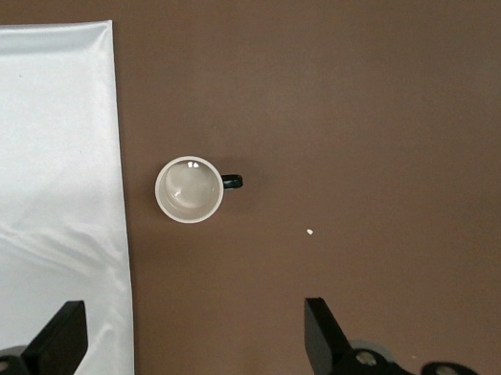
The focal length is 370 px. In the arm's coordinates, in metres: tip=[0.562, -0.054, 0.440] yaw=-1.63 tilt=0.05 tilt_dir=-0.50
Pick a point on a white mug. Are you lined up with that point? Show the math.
White mug: at (188, 190)
Where the gripper would land: (206, 187)
Error right in the picture ≈ -0.029 m
Error up in the picture ≈ -0.006 m
Picture right, in the arm's axes = (cos(yaw), sin(yaw)) = (cos(-1.63), sin(-1.63)) = (-0.059, -0.998)
Picture up, in the arm's axes = (-sin(yaw), cos(yaw)) = (0.998, -0.059)
Move = error right × picture right + error up × picture up = -0.029 × (-0.059, -0.998) + (-0.006) × (0.998, -0.059) = (-0.004, 0.029) m
Target = tip + move = (0.562, -0.054) + (-0.004, 0.029) = (0.558, -0.025) m
Distance to move = √((-0.004)² + 0.029²) = 0.029 m
Lined up (within 0.02 m)? 0.029 ≥ 0.02, so no
